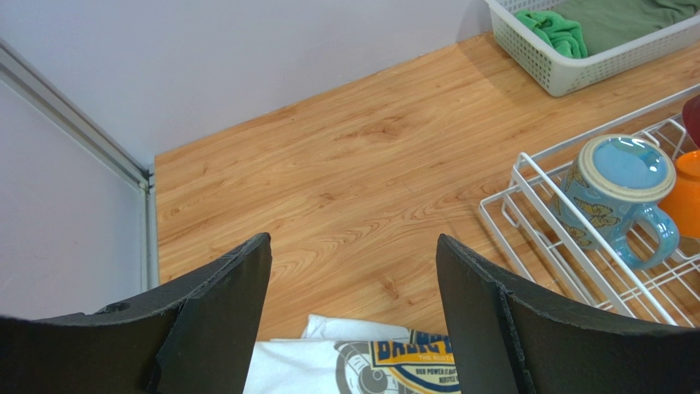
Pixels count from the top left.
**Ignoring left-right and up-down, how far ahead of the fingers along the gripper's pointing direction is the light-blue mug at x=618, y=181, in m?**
0.149 m or so.

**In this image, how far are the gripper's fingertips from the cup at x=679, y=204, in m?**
Approximately 0.405 m.

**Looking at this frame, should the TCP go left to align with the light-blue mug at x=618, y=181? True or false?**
false

